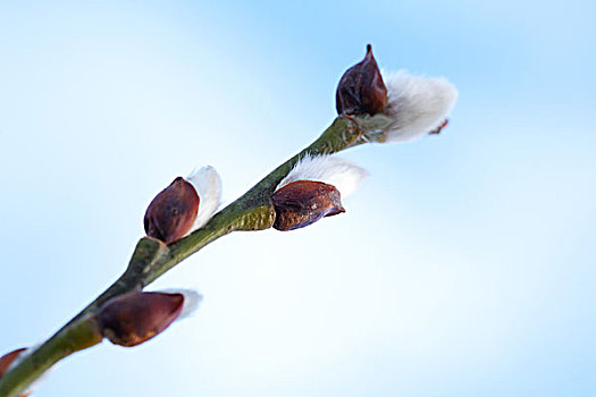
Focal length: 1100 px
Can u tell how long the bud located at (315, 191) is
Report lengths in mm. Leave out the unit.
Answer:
12
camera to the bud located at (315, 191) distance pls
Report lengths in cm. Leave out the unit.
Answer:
12.8
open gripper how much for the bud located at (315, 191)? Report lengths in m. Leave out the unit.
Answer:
0.007
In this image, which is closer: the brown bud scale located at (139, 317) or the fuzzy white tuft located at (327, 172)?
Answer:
brown bud scale
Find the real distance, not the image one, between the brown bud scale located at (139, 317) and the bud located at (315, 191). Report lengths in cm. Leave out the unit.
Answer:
3.0
